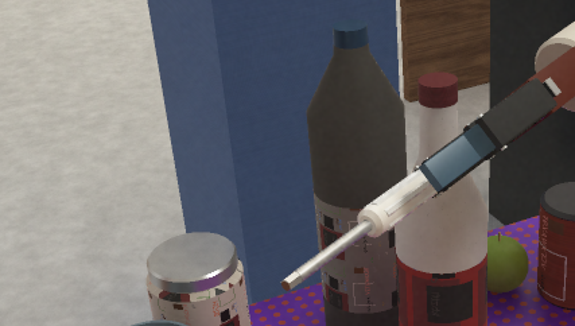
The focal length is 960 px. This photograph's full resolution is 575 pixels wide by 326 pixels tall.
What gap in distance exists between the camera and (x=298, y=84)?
178.2cm

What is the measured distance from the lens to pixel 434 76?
728 millimetres

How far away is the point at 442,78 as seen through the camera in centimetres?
72.2

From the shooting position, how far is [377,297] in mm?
895

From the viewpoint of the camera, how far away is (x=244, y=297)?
845 mm

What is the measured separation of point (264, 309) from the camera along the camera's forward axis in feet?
3.258

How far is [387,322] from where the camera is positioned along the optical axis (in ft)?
2.989

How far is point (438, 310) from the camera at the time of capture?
77.4 cm

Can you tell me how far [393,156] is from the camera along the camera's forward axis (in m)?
0.840
